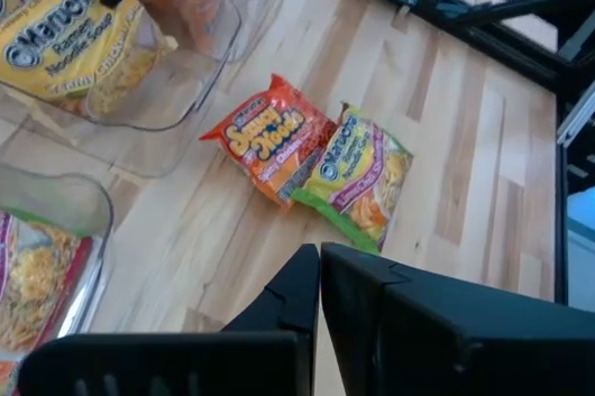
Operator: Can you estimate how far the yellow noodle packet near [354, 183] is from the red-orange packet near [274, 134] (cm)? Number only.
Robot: 9.7
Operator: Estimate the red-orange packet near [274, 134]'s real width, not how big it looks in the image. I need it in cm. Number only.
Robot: 10.0
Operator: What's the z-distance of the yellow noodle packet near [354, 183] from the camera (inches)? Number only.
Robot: 14.8
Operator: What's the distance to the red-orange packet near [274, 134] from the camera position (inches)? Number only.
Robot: 14.9
